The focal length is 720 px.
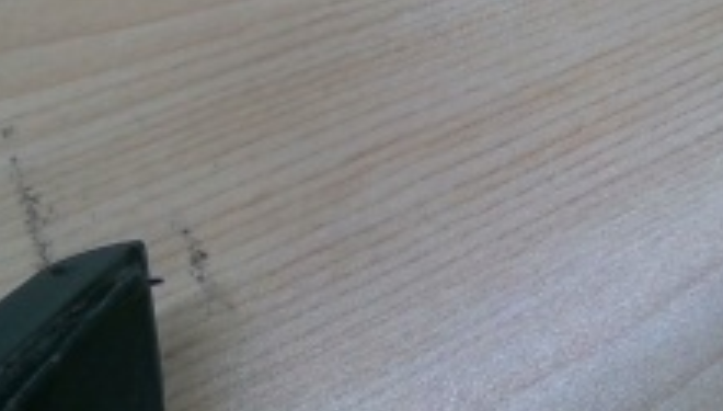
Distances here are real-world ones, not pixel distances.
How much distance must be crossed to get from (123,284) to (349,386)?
0.115ft

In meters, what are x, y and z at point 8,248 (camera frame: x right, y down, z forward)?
(-0.054, 0.007, 0.113)

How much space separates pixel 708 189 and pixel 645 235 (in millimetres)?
13

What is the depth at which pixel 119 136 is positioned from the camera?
12.2 centimetres

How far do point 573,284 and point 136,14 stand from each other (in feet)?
0.300

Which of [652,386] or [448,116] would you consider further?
[448,116]

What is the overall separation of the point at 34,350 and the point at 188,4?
0.278ft

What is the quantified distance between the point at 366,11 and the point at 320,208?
0.041 m

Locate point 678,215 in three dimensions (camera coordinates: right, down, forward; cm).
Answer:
(4.9, 0.2, 10.6)

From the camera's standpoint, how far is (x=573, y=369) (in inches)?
3.79

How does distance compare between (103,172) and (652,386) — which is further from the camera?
(103,172)

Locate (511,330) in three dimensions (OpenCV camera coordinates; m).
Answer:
(0.021, 0.018, 0.100)

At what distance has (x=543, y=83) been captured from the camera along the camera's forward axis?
120 mm

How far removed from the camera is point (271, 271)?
0.352ft

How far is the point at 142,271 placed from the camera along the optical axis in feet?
0.274

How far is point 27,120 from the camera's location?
12.5 centimetres

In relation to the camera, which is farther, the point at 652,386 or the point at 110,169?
the point at 110,169

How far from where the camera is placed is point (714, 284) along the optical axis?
0.329 feet

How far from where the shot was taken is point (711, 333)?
0.317 feet

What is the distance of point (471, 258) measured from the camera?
0.106 metres
